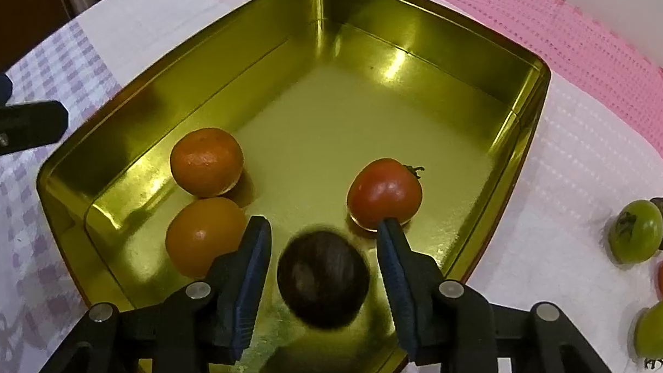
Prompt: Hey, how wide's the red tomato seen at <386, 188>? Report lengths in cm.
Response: I'd estimate 3.2 centimeters.

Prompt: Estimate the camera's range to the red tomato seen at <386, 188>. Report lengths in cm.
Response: Roughly 14.1 centimeters from the viewpoint.

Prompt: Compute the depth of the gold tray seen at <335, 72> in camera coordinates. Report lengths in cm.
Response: 21.9 centimeters.

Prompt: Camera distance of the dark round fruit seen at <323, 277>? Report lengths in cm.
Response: Around 11.6 centimeters.

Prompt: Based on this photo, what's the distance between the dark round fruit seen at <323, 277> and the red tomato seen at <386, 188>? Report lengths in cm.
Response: Just about 4.7 centimeters.

